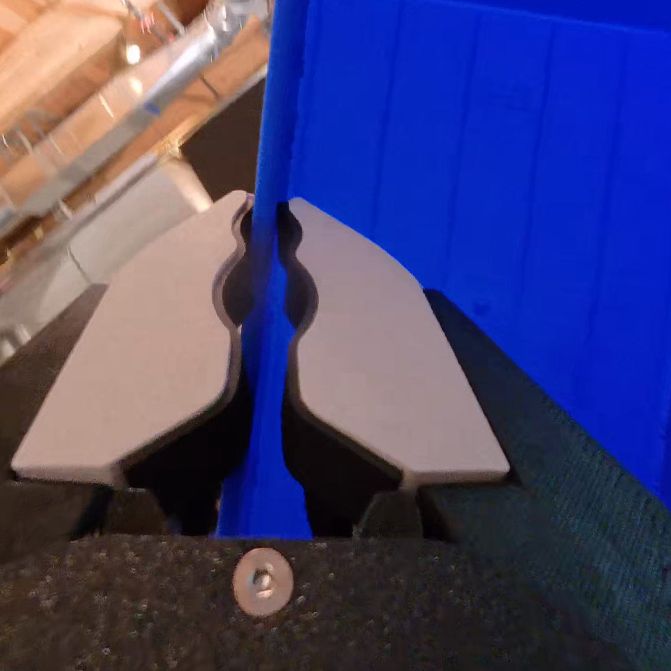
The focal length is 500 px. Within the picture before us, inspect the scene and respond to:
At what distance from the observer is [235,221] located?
0.108m

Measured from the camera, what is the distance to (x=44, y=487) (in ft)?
0.201

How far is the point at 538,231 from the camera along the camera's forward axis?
9.14 inches

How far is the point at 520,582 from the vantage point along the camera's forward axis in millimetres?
59

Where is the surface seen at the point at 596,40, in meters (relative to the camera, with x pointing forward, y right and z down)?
(0.218, 0.116, -0.136)

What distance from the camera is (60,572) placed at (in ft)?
0.170

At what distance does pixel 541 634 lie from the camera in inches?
2.17

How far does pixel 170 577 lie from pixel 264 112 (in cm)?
10.1

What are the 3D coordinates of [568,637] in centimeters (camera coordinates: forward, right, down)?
(5.6, 2.0, 2.6)

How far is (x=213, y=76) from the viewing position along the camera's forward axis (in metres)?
4.352

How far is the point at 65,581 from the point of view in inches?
2.02

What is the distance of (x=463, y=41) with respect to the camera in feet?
0.686

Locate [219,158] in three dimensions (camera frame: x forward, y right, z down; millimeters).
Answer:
(601, -156, -237)
